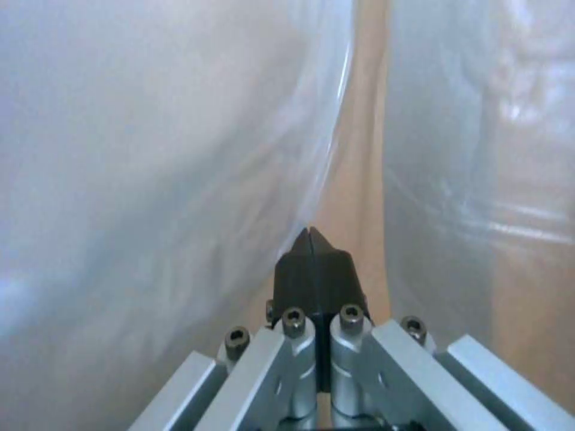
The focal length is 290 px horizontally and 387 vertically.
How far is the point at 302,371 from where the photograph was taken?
0.281ft
